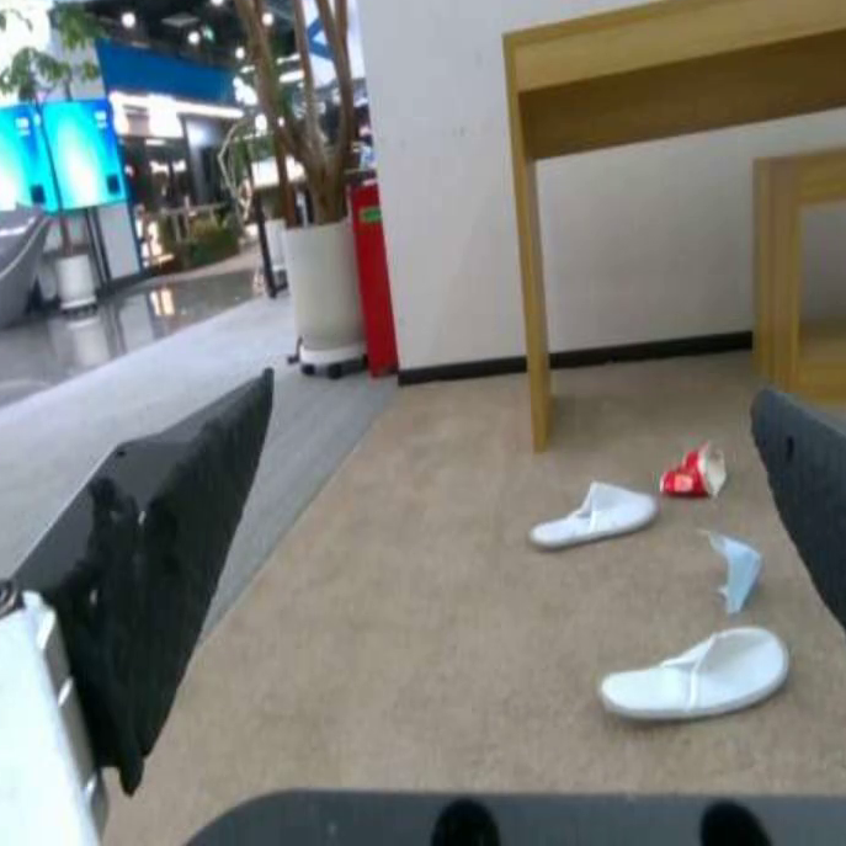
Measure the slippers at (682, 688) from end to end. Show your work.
Physical size ≈ 23.6 cm
Edge pixels: (616, 714), (785, 649)
Size in pixels = √((785 - 616)² + (714 - 649)²) = 181 px
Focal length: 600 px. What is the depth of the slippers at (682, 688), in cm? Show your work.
Depth = focal length × physical size / size in pixels = 600 × 23.6 / 181 = 78.2 cm
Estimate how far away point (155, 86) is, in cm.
654.2
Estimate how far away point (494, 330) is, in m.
2.093
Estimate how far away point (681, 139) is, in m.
1.874
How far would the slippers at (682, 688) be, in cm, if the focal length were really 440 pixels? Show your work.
Depth = focal length × physical size / size in pixels = 440 × 23.6 / 181 = 57.4 cm
